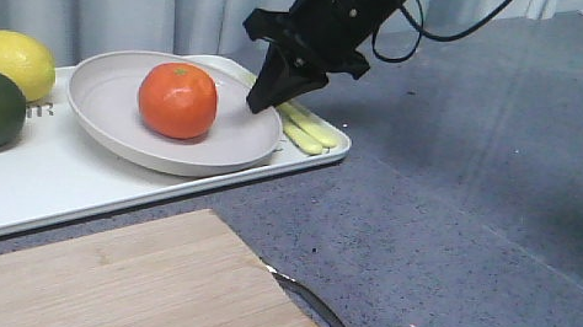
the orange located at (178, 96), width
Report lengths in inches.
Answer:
2.7 in
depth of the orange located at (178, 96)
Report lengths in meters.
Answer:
0.520 m
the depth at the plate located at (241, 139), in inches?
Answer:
22.9 in
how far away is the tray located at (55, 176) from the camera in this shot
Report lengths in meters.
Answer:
0.496 m
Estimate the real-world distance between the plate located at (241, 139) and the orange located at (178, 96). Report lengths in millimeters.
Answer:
89 mm
